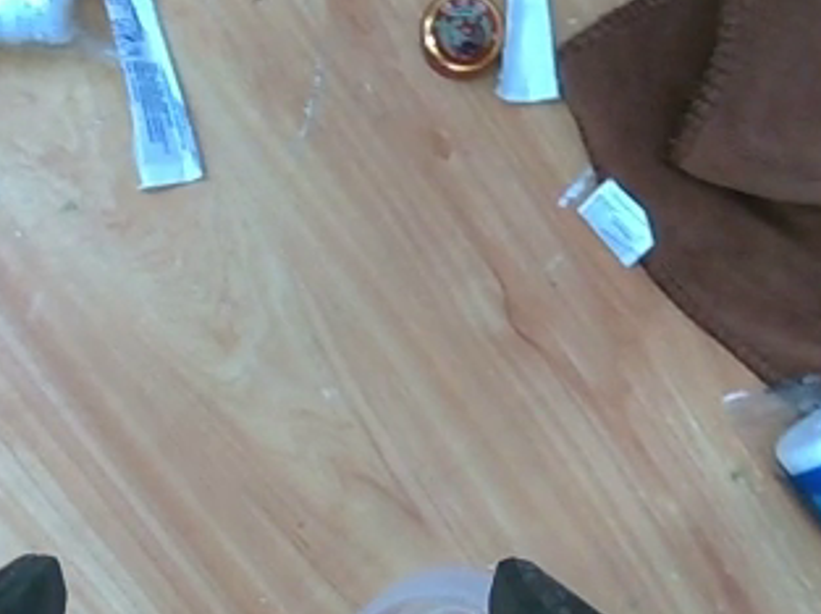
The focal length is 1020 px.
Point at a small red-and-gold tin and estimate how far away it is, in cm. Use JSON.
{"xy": [462, 35], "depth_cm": 31.0}
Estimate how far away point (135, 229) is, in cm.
31.6
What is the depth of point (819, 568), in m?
0.33
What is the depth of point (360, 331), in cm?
32.1
